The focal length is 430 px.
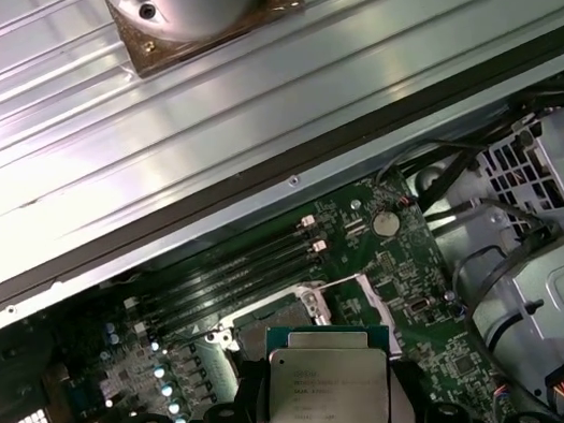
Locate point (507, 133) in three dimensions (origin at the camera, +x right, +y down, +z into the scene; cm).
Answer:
(15.9, -5.5, 29.1)

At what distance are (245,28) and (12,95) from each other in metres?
0.217

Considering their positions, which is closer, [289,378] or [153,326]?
[289,378]

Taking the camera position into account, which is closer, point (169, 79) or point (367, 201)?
point (367, 201)

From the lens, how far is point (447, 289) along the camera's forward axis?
1.054 ft

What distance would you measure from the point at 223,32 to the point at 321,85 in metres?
0.095

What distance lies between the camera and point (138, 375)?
0.333 meters

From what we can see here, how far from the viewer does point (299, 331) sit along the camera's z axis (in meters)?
0.156

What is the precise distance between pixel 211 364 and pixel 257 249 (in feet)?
0.313

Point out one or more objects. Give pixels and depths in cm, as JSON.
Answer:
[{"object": "cpu", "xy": [327, 398], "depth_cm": 14.8}]

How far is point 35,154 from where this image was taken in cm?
38.1

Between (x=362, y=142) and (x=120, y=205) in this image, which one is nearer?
(x=362, y=142)

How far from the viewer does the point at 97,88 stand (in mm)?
382

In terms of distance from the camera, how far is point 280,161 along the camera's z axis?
0.189 metres

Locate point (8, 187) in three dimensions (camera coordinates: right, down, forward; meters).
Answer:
(-0.239, -0.021, 0.380)

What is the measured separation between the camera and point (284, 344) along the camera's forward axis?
0.153m

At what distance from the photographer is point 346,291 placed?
32.7cm

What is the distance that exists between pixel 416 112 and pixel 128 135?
0.271 metres
